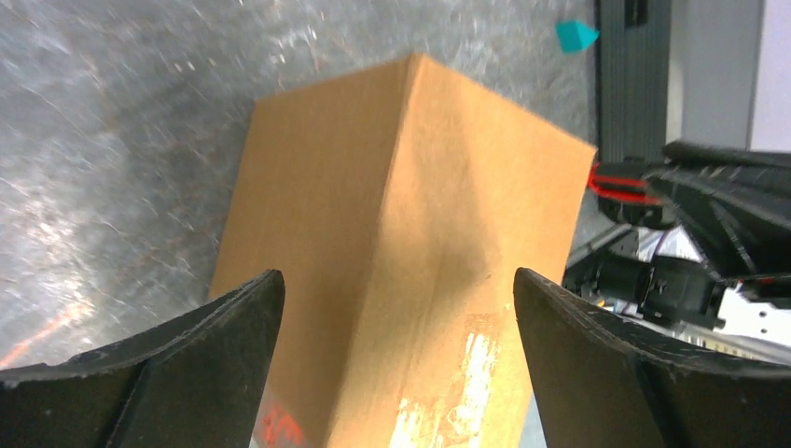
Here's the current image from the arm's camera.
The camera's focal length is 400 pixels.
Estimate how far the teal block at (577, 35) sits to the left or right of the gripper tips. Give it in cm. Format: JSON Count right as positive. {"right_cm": 19.5}
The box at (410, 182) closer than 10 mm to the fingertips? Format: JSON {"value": false}
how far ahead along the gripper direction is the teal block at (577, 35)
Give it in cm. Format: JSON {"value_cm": 35.2}
